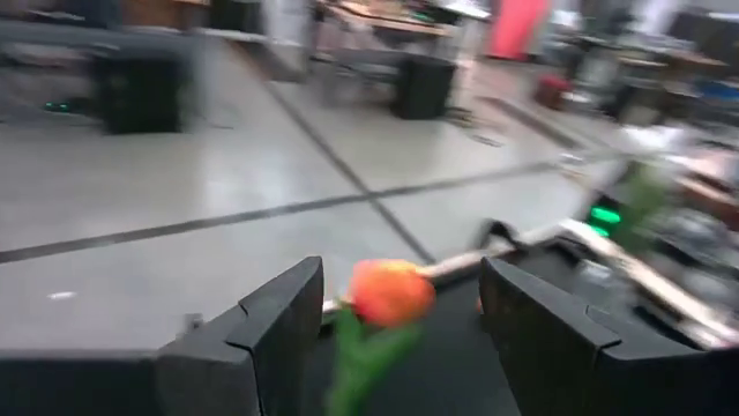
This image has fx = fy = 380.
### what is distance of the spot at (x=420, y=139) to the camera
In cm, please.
344.1 centimetres

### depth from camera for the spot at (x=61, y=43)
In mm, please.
2183 millimetres

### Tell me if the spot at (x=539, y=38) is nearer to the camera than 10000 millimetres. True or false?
True

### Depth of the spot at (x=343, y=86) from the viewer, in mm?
3859 millimetres

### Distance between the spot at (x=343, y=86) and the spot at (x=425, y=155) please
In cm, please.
130.3 centimetres

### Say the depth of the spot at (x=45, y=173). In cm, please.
196.4 centimetres

